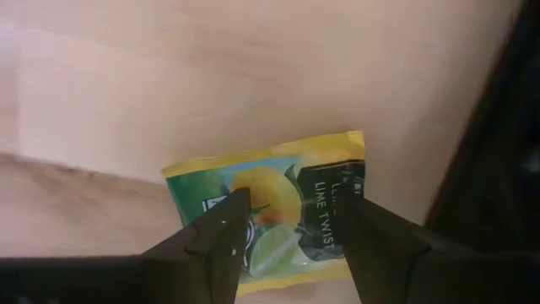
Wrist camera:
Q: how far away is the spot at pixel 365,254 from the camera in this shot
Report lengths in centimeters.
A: 8.0 cm
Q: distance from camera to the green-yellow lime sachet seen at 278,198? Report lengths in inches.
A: 4.1 in
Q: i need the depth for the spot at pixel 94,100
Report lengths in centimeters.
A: 9.2 cm
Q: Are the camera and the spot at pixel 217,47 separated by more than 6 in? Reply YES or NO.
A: NO
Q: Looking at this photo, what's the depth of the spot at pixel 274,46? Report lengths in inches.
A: 3.6 in
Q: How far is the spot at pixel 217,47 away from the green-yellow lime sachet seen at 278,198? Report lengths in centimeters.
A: 5.8 cm
